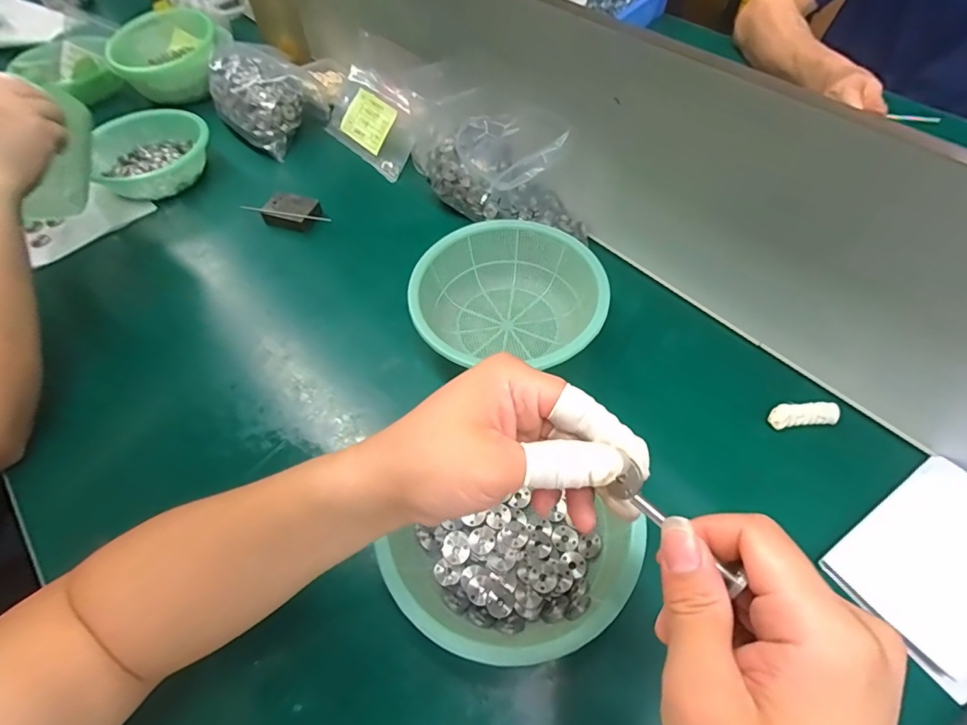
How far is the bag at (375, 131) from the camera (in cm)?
69.0
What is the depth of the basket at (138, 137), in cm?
67.4
